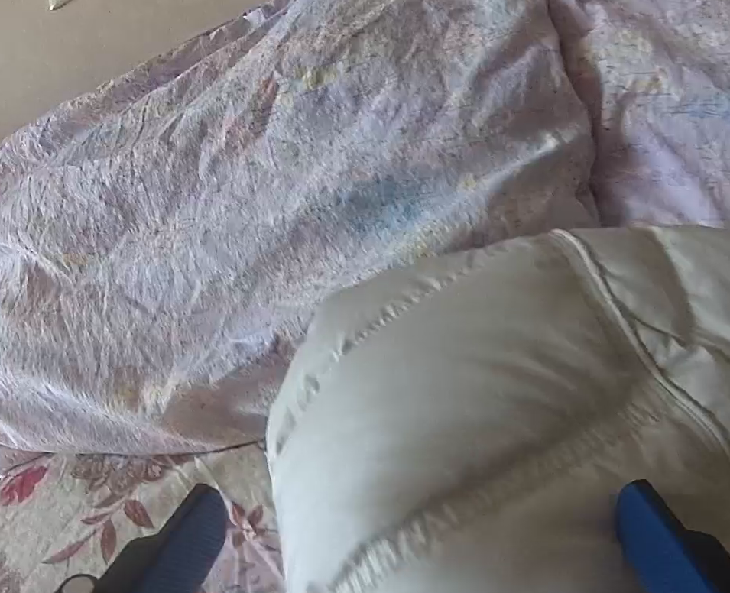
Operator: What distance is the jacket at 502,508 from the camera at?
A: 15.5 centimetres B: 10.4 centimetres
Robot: B
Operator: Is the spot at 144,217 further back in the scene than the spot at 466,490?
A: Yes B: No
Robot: A
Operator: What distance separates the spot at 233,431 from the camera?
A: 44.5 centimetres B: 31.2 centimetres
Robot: B
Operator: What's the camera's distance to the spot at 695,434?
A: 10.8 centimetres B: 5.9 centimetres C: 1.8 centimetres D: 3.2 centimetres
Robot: A
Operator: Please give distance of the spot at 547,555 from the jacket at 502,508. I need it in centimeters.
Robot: 1.7 centimetres
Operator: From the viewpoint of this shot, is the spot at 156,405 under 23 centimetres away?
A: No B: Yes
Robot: A
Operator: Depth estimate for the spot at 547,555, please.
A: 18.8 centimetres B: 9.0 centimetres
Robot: B
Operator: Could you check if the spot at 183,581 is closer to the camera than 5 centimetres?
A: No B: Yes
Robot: A
